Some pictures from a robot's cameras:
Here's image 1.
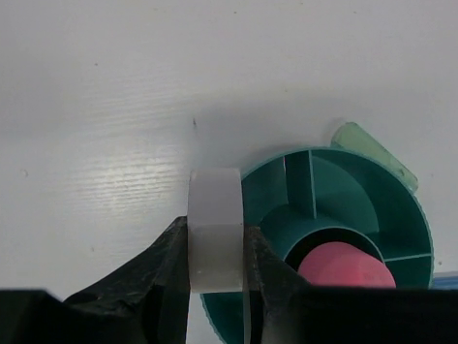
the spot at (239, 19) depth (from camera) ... 0.316m
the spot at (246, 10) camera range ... 0.316m
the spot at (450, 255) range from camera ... 0.335m
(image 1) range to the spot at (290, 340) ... 0.047m
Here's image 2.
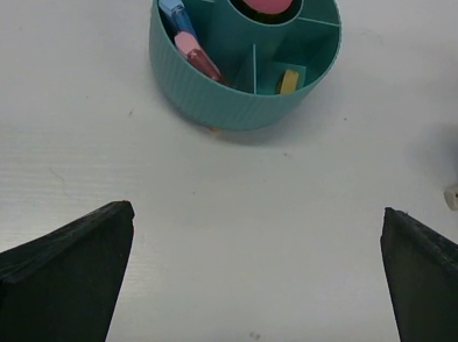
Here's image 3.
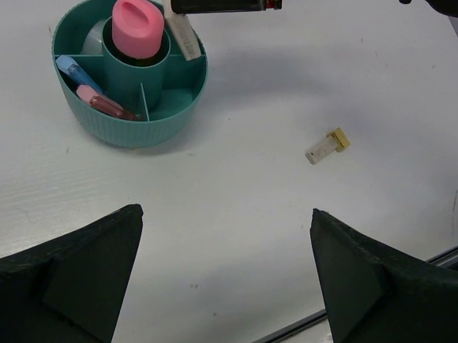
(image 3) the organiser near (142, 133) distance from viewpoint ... 0.315m
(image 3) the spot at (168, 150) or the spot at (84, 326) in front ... the spot at (84, 326)
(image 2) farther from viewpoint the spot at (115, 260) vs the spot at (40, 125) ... the spot at (40, 125)
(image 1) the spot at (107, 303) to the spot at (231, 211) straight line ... 0.077m
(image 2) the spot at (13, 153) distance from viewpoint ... 0.367m
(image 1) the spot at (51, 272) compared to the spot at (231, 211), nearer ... the spot at (231, 211)
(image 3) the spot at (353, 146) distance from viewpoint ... 0.490m
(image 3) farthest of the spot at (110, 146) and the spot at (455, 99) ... the spot at (455, 99)
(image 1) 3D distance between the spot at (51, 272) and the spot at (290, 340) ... 0.310m
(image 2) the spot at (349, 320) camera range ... 0.389m
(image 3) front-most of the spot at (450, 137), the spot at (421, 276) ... the spot at (421, 276)
